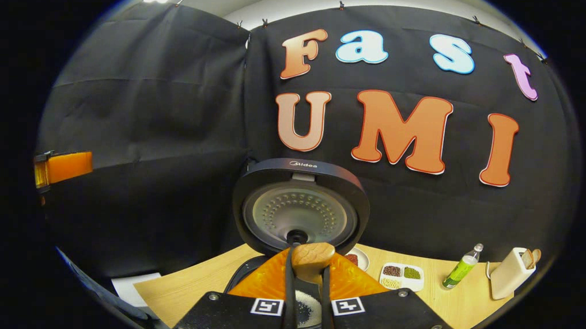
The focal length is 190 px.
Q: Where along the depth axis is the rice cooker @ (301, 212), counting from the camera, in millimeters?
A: 302 mm
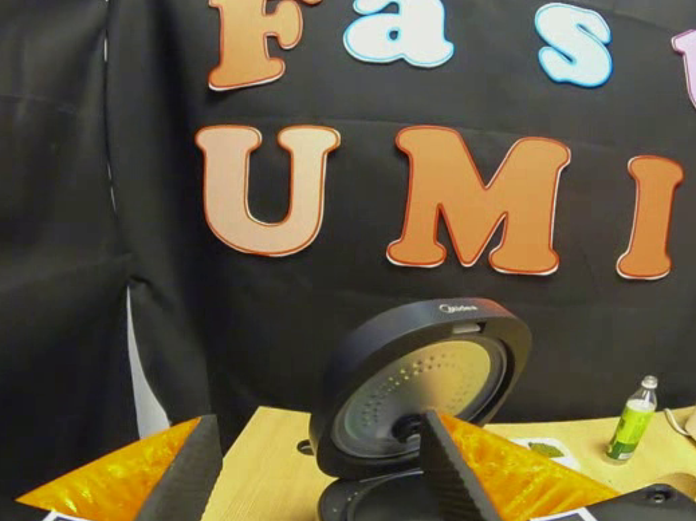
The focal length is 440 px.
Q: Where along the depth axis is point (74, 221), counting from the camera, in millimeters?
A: 803 mm
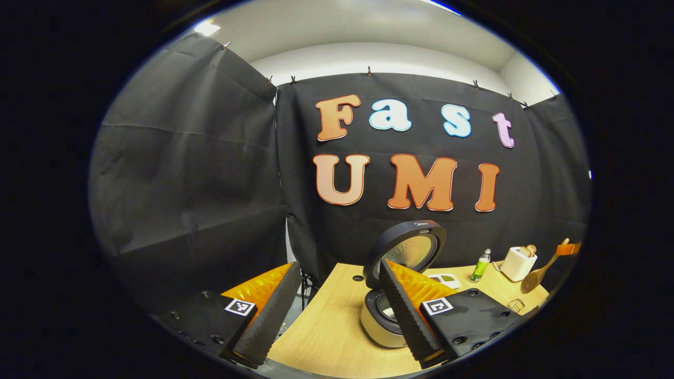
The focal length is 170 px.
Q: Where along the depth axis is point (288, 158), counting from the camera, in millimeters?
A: 1044 mm
